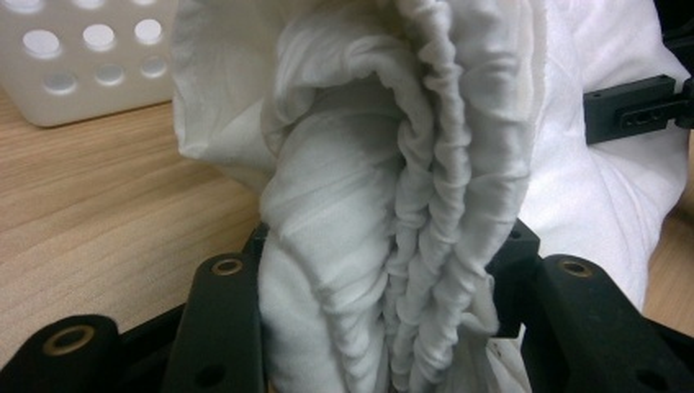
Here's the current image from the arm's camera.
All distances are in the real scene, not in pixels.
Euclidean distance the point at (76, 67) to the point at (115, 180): 3.9 centimetres.
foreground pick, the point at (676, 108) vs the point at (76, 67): The point at (76, 67).
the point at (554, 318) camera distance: 6.1 centimetres.
